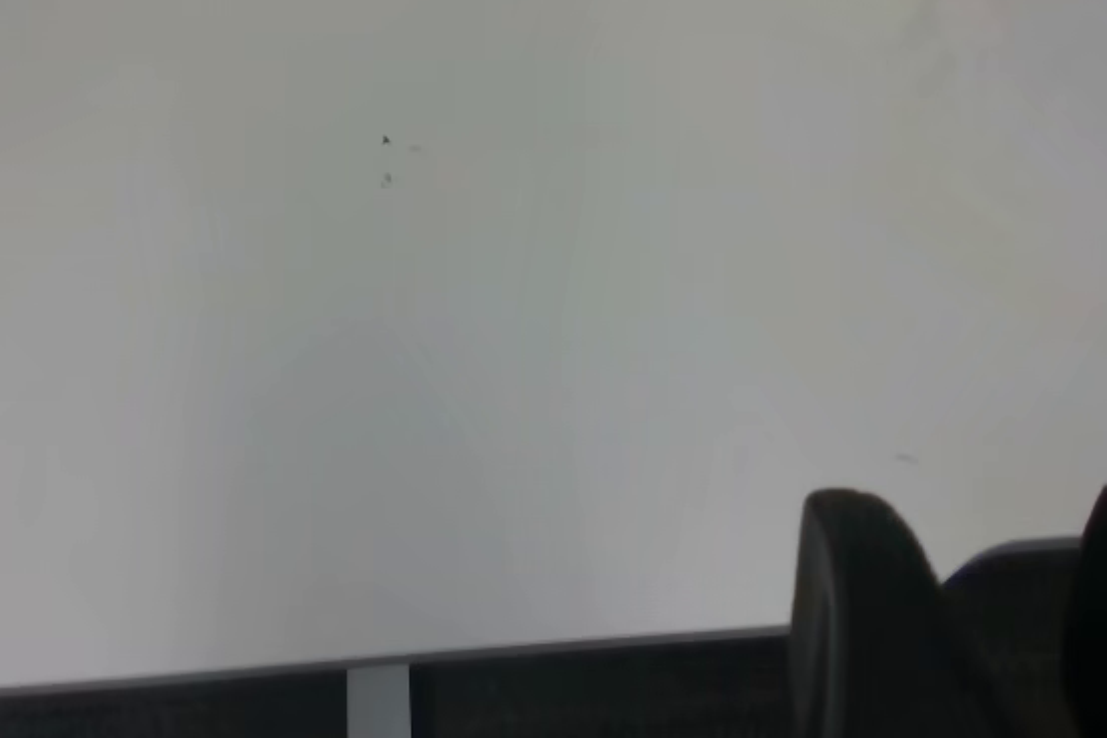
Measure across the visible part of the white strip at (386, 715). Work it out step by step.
Actual size ≈ 6.1 cm
Opposite edges: (347, 715), (410, 715)
Apparent size = 410 - 347 = 63 px
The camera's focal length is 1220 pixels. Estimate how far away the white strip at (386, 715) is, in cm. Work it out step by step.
Depth = focal length * actual size / apparent size = 1220 * 6.1 / 63 = 118.1 cm
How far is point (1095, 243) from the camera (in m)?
0.53
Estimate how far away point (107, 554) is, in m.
0.48
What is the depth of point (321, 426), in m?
0.50
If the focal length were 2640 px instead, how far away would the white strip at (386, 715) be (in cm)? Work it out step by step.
Depth = focal length * actual size / apparent size = 2640 * 6.1 / 63 = 255.6 cm
